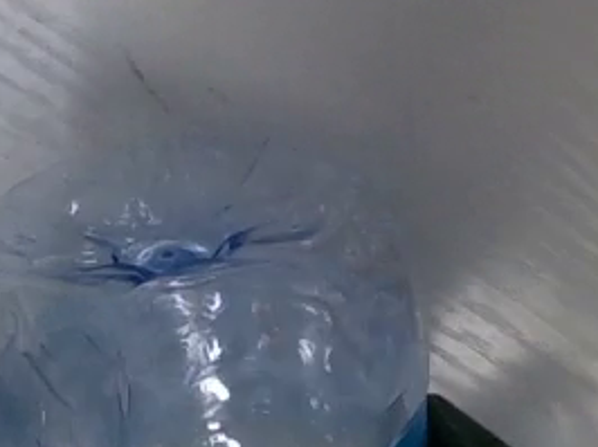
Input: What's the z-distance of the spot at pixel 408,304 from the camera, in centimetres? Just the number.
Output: 14.9
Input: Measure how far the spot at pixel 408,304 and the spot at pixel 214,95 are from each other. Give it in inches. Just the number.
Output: 1.9
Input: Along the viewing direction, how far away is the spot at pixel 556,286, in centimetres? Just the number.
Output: 14.6
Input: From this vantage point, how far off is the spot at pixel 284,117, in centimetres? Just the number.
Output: 13.4
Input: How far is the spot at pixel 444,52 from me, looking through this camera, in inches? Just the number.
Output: 5.1
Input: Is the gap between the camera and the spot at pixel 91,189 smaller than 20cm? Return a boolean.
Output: True
